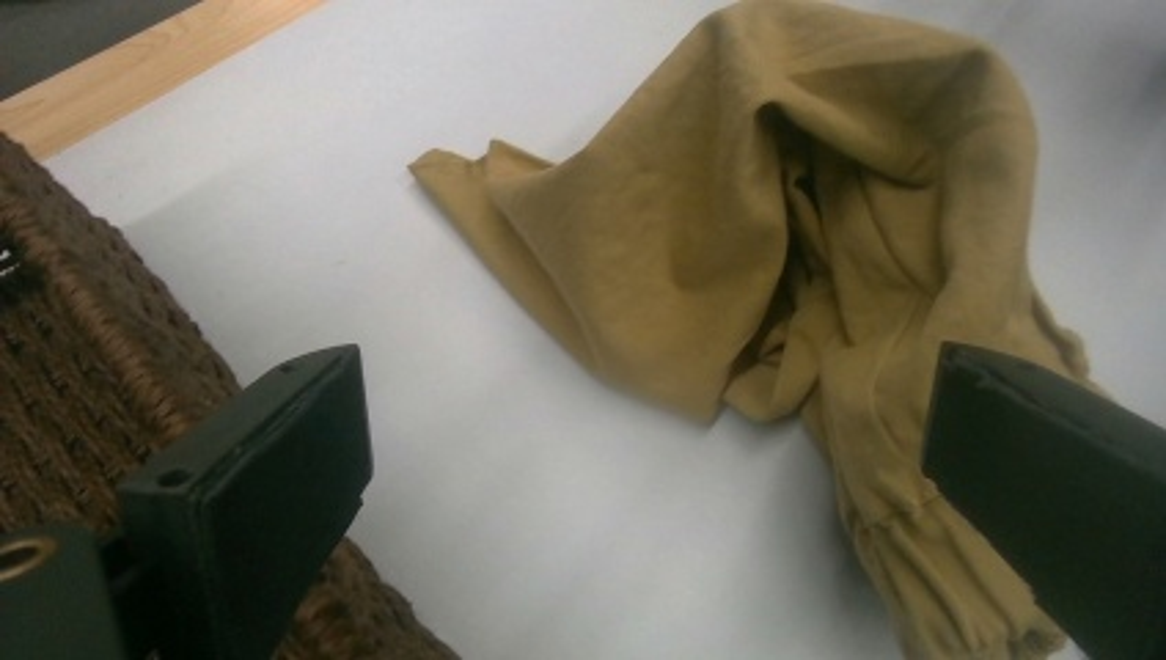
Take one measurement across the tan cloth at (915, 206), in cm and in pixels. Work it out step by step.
True size: about 13.4 cm
Endpoints: (737, 405), (1020, 90)
Size in pixels = sqrt((1020 - 737)^2 + (405 - 90)^2) = 423 px
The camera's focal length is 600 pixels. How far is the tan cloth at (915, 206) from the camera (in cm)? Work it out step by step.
Depth = focal length * true size / size in pixels = 600 * 13.4 / 423 = 19.0 cm
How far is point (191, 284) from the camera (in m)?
0.274
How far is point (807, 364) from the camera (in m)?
0.228
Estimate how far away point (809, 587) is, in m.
0.214
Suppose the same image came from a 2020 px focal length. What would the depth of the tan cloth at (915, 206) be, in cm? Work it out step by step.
Depth = focal length * true size / size in pixels = 2020 * 13.4 / 423 = 64.0 cm
